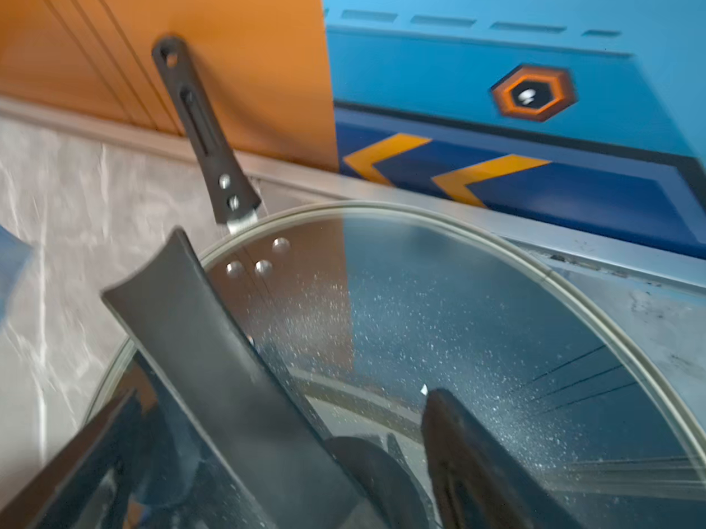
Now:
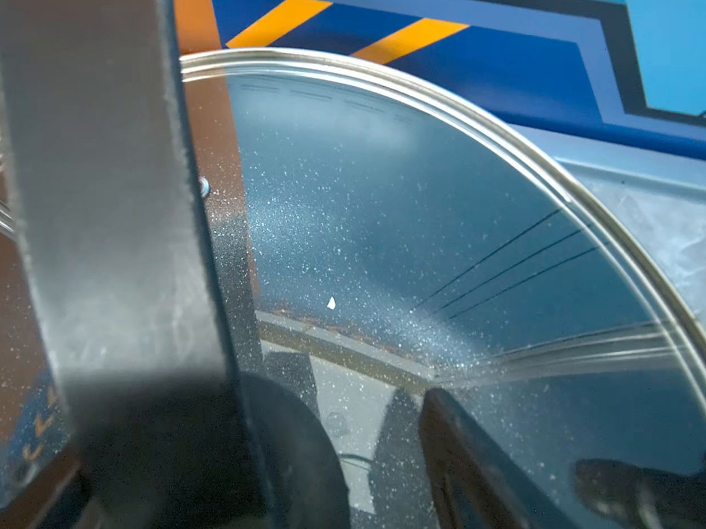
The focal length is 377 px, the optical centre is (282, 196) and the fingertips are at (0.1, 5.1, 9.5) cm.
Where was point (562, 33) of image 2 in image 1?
[641, 173]
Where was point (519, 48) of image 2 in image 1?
[601, 180]
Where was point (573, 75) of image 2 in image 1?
[658, 204]
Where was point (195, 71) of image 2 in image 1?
[317, 214]
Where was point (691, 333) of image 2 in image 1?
out of view
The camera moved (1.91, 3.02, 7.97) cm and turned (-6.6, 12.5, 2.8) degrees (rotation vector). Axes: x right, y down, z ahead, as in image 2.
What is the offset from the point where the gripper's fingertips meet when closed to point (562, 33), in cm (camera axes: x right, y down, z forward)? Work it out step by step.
Same point in image 1: (641, 173)
Lens distortion: small, but non-square pixels can throw off triangulation
Depth ~ 21.4 cm
Right of the camera ~ 16.0 cm
Down from the camera ~ -8.7 cm
Offset = (right, down, depth) - fingertips = (16.0, -8.7, 21.4) - (0.1, 5.1, 9.5) = (15.9, -13.8, 11.9) cm
Between the fingers? no
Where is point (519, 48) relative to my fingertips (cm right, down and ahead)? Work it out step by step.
Same point in image 1: (601, 180)
Lens distortion: small, but non-square pixels can throw off triangulation
Depth ~ 22.9 cm
Right of the camera ~ 14.4 cm
Down from the camera ~ -8.4 cm
Offset = (right, down, depth) - fingertips = (14.4, -8.4, 22.9) - (0.1, 5.1, 9.5) = (14.3, -13.5, 13.4) cm
Between the fingers? no
